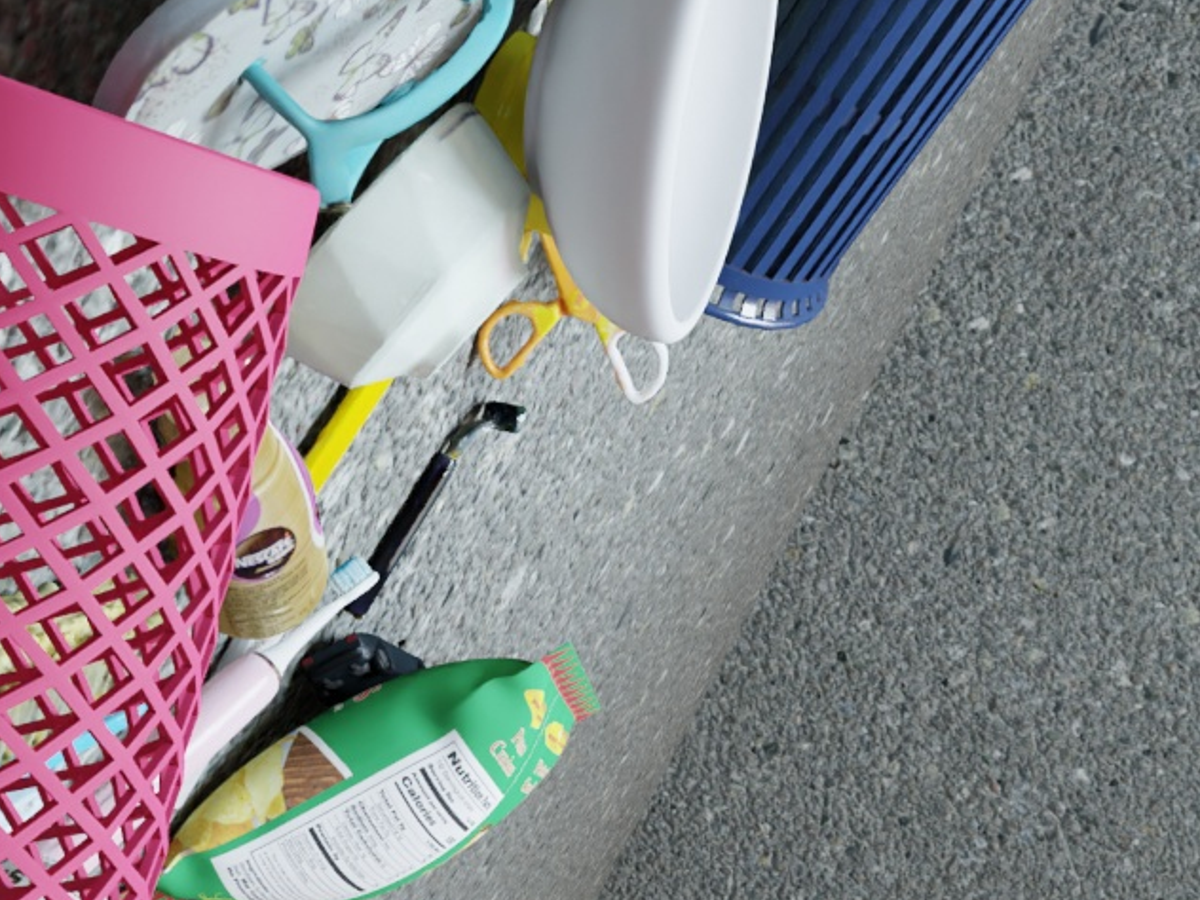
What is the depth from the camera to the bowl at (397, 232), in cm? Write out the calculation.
Opposite edges: (504, 150), (295, 361)
Real size across the view ≈ 10.9 cm
Size in the image = √((504 − 295)² + (361 − 150)²) = 297 px
Focal length ≈ 1740 px
Depth = focal length × real size / size in the image = 1740 × 10.9 / 297 = 63.9 cm
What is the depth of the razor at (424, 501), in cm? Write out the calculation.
Opposite edges: (514, 404), (344, 610)
Real size across the view ≈ 14.3 cm
Size in the image = √((514 − 344)² + (610 − 404)²) = 267 px
Depth = focal length × real size / size in the image = 1740 × 14.3 / 267 = 93.2 cm
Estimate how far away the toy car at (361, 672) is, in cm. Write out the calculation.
Opposite edges: (307, 684), (402, 645)
Real size across the view ≈ 5.6 cm
Size in the image = √((402 − 307)² + (684 − 645)²) = 103 px
Depth = focal length × real size / size in the image = 1740 × 5.6 / 103 = 94.6 cm
